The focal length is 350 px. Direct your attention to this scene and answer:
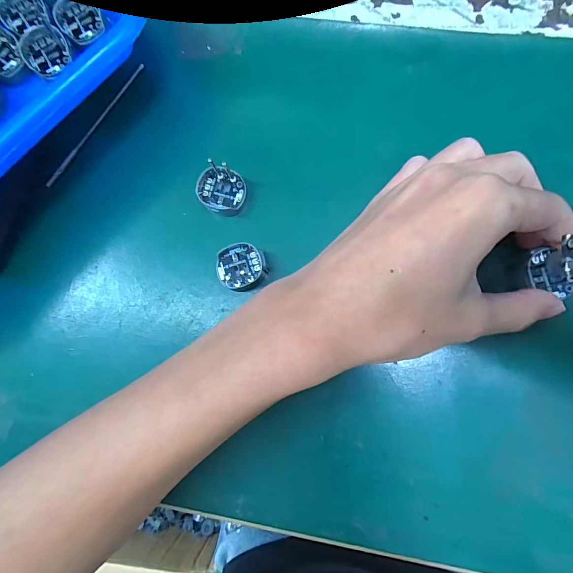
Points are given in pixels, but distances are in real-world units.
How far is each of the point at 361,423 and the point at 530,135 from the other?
0.183 m

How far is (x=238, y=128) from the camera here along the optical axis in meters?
0.234

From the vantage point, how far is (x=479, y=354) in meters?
0.186

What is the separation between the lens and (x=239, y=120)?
23.3 centimetres

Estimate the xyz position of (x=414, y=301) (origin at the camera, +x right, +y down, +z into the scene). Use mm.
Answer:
(50, 6, 136)

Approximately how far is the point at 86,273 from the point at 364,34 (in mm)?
222

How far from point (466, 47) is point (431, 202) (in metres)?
0.135

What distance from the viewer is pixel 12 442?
8.20 inches

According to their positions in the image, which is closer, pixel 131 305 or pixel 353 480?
pixel 353 480

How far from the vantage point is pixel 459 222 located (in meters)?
0.131

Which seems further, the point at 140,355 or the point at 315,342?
the point at 140,355

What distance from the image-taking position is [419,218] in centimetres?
13.9

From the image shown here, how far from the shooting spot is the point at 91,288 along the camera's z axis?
0.702 ft

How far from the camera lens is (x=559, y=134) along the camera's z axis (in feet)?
0.618

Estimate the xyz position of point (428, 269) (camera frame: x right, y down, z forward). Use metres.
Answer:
(0.054, -0.007, 0.134)

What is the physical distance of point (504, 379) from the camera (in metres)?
0.184

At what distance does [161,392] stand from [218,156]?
15.7 cm

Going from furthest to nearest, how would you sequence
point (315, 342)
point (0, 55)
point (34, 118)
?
point (0, 55)
point (34, 118)
point (315, 342)

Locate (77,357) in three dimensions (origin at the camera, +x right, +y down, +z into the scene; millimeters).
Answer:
(-124, 42, 207)

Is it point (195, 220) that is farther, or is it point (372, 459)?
point (195, 220)

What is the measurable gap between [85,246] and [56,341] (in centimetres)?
6.2

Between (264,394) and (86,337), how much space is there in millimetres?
128

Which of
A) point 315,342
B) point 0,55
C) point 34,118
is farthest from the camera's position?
point 0,55
